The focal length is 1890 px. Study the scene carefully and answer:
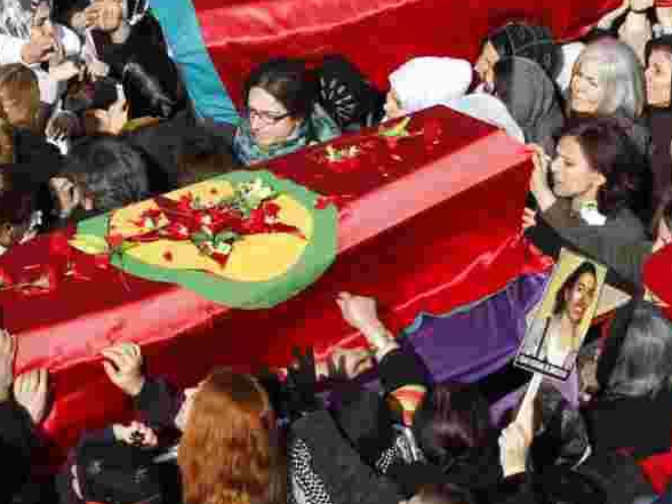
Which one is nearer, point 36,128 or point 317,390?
point 317,390

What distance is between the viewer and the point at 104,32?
7867mm

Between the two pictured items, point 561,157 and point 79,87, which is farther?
point 79,87

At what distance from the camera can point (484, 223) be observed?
6.38 meters

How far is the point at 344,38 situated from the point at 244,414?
9.70 ft

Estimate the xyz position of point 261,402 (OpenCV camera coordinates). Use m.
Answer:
(-0.19, 0.38, 4.81)

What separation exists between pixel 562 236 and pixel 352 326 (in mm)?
838

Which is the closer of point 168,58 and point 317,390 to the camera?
point 317,390

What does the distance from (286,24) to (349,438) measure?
9.01ft

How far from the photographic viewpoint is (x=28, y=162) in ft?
21.8

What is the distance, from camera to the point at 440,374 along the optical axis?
19.5 feet

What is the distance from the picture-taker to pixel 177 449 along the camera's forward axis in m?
4.92

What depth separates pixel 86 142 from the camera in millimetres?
6467

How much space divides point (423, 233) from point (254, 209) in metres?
0.61

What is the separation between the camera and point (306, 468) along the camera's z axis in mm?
4934

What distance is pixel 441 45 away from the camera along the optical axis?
7.60m

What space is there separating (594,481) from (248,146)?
2167 mm

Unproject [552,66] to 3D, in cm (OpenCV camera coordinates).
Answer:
(85, -73, 745)

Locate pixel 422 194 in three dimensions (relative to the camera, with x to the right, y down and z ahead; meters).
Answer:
(0.28, -0.19, 6.14)

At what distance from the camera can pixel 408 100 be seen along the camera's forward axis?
23.5 feet

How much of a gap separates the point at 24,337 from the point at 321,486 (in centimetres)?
99
